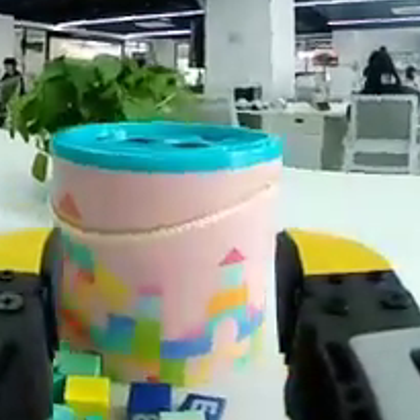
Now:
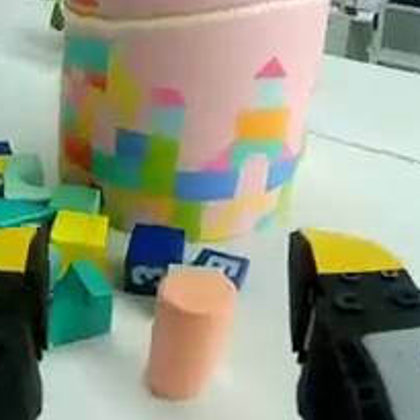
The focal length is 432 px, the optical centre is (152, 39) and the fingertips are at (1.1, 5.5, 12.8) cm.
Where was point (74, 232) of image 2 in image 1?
[83, 393]
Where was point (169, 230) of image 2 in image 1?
[158, 386]
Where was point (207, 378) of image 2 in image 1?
out of view
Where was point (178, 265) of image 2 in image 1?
[168, 413]
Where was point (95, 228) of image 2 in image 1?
[99, 388]
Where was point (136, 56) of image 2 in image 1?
[118, 261]
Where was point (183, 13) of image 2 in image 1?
[155, 228]
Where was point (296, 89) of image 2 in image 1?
[255, 264]
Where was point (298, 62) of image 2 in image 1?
[254, 246]
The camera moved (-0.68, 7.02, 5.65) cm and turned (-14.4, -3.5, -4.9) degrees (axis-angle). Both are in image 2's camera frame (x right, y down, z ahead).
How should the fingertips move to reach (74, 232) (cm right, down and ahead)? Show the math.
Match in image 1: (83, 393)
Lens distortion: too large to triangulate
Estimated depth ≈ 21.6 cm
Right of the camera ≈ -4.2 cm
Down from the camera ≈ 10.6 cm
From the fingertips = (right, down, depth) - fingertips = (-4.2, 10.6, 21.6) - (1.1, 5.5, 12.8) = (-5.3, 5.1, 8.8) cm
Between the fingers? no
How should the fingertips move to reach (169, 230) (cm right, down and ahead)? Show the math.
Match in image 1: (158, 386)
Lens distortion: too large to triangulate
Estimated depth ≈ 22.4 cm
Right of the camera ≈ 0.9 cm
Down from the camera ≈ 10.7 cm
From the fingertips = (right, down, depth) - fingertips = (0.9, 10.7, 22.4) - (1.1, 5.5, 12.8) = (-0.2, 5.2, 9.6) cm
Between the fingers? no
